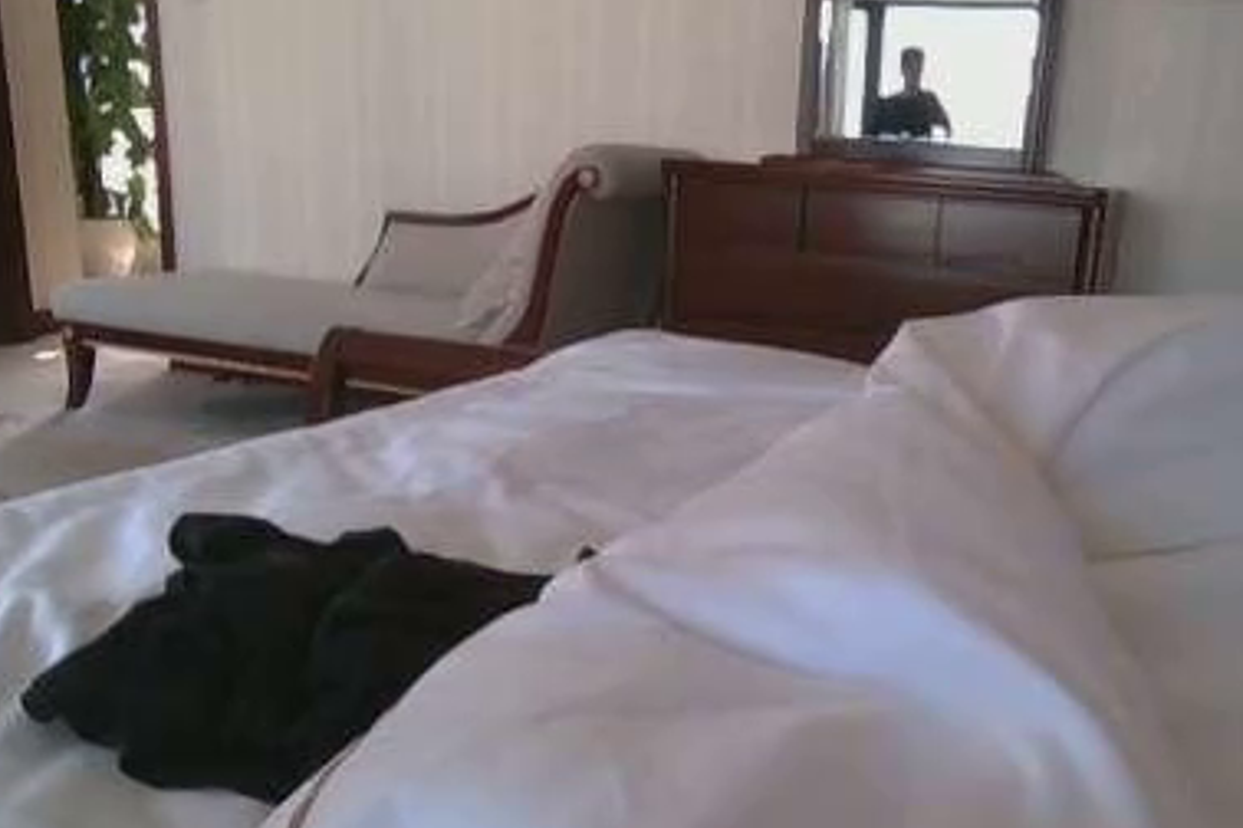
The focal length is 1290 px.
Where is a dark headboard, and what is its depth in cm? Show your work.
Pixel: (797, 254)
Opposite edges: (667, 250), (1108, 274)
Span in the image = √((1108 - 667)² + (274 - 250)²) = 442 px
Physical span ≈ 115.2 cm
Distance = focal length × physical span / span in the image = 1290 × 115.2 / 442 = 336.2 cm
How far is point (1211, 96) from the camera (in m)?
3.36
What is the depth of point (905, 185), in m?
3.21
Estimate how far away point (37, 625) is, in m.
0.73
